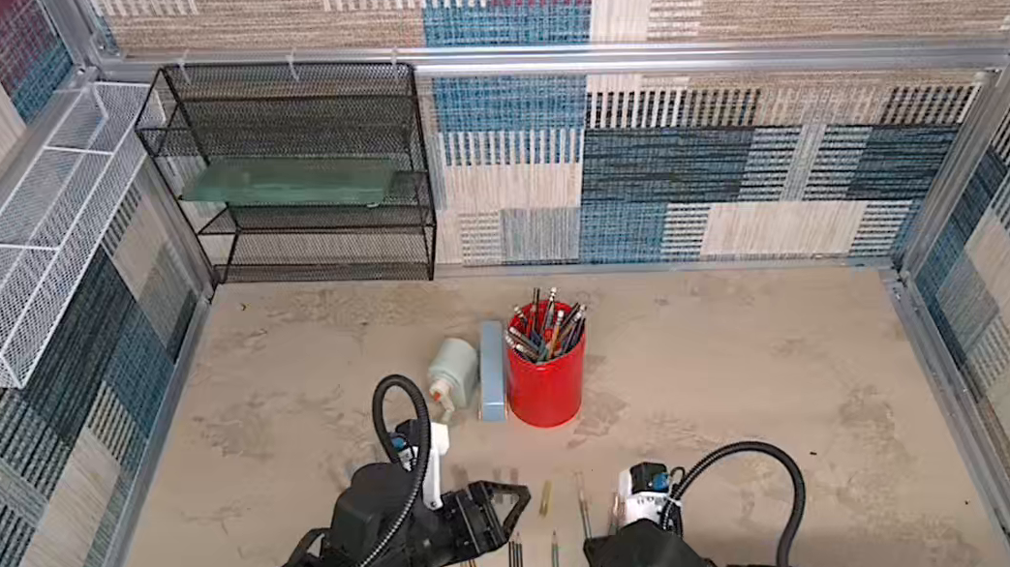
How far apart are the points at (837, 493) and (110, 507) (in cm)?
97.0
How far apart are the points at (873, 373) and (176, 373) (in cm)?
107.8
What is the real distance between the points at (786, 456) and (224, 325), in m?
0.880
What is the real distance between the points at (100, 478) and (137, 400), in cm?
13.9
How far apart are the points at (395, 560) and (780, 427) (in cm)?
60.8
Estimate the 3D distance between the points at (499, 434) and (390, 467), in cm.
37.7
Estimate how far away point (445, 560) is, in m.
0.701
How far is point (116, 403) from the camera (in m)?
1.009
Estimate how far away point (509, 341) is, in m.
0.919
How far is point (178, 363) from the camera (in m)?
1.186
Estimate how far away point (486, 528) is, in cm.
70.5
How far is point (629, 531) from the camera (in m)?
0.659
